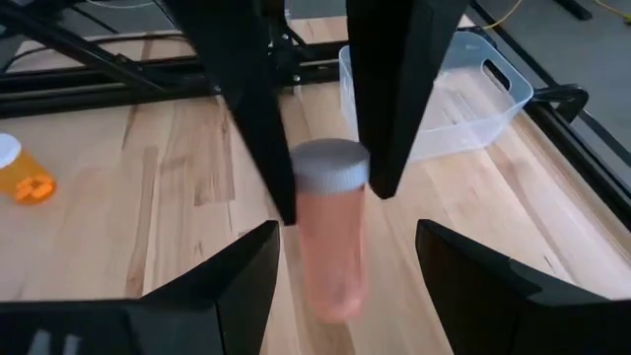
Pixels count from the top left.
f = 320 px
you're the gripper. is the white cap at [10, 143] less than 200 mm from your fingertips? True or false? false
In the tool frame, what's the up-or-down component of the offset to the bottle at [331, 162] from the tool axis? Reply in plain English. Shift 25 mm up to line up.
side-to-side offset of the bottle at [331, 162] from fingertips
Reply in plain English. 7 mm left, roughly.
